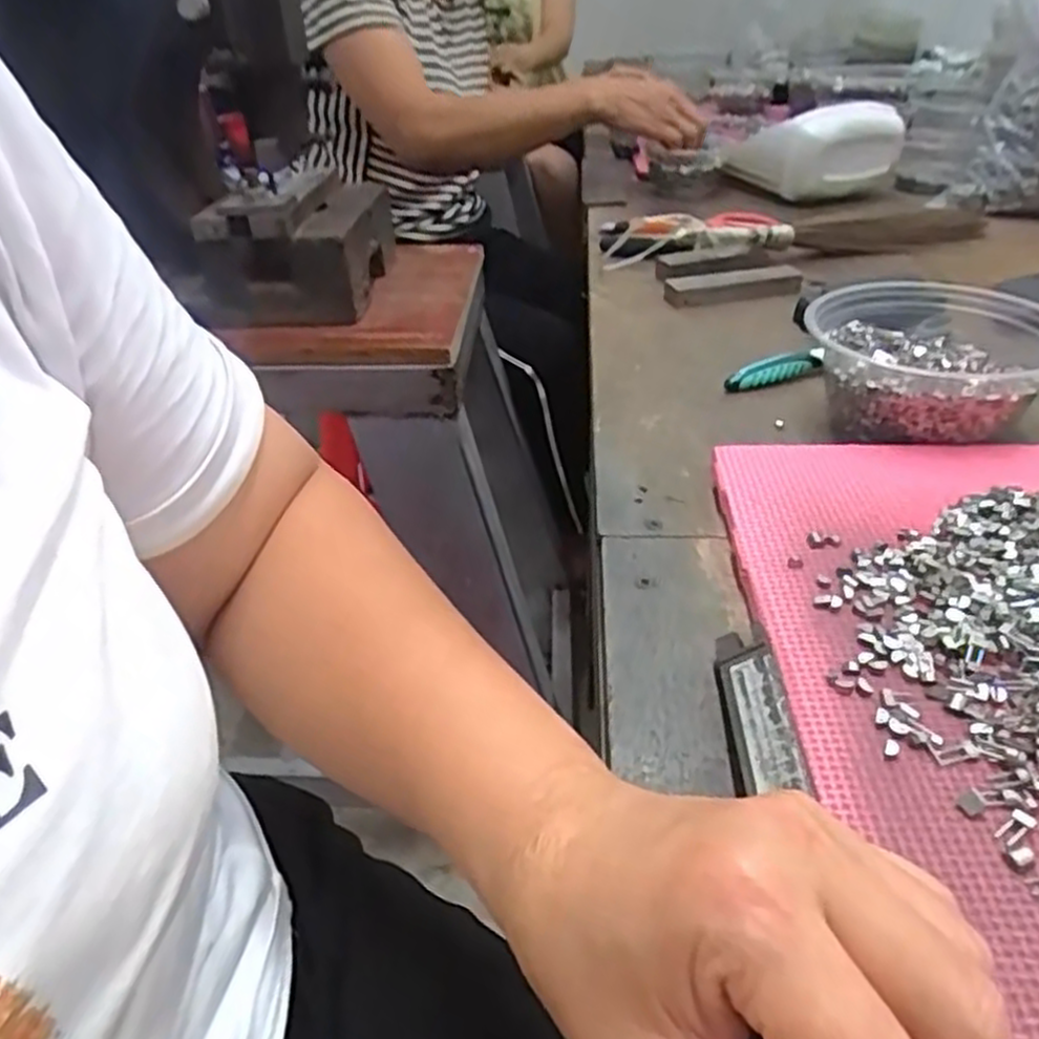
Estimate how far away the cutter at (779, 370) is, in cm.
51.3
